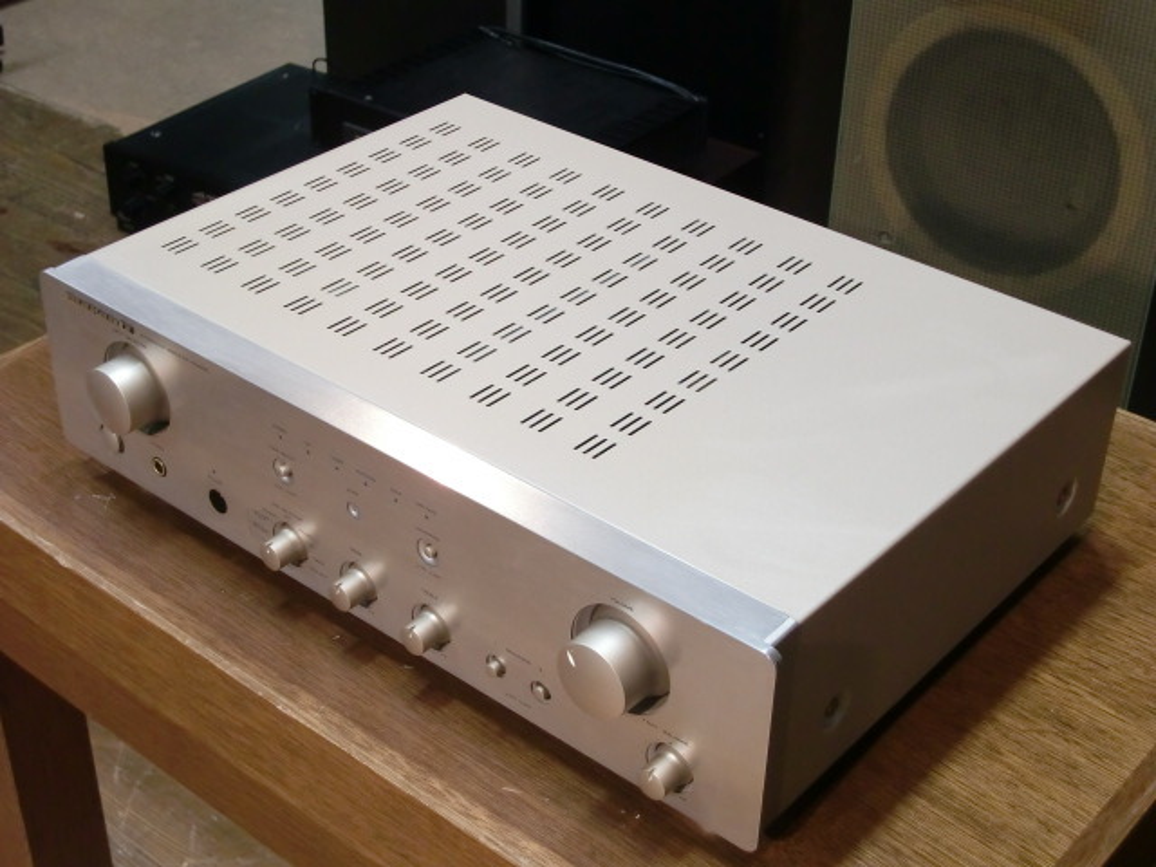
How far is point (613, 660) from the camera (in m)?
0.734
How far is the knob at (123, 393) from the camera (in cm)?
90.8
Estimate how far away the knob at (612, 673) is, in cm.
74.5
